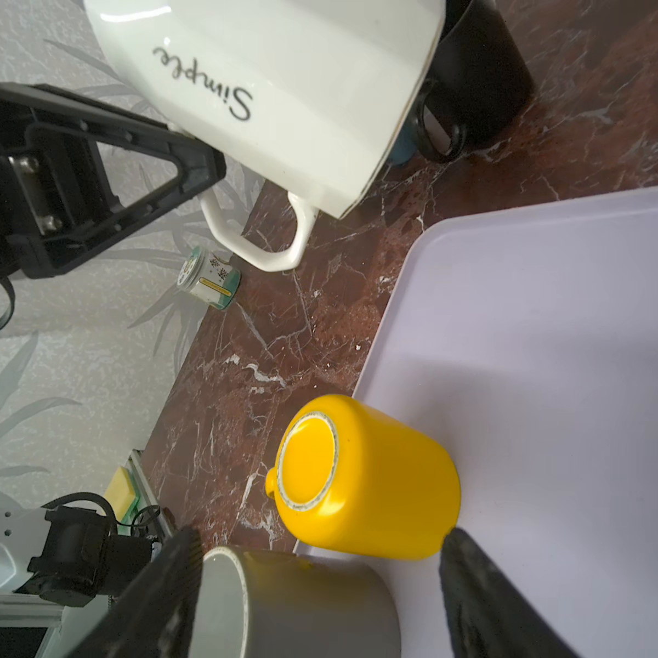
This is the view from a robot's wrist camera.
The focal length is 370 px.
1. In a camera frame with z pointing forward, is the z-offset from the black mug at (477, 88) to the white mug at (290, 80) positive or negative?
negative
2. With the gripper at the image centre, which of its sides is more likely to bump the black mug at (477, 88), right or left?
right
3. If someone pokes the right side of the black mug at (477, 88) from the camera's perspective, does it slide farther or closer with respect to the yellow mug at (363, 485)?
closer
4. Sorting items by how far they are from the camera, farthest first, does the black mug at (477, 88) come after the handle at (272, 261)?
no
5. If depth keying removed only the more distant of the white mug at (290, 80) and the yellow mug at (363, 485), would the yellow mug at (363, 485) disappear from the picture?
yes
